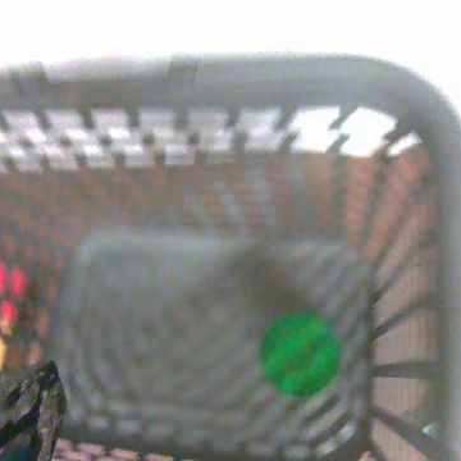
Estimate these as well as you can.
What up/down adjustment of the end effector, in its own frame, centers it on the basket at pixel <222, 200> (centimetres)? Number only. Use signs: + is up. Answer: -7.0
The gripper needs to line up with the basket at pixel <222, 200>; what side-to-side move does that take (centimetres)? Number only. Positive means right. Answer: -6.0
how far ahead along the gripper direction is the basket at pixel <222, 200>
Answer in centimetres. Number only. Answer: 30.4
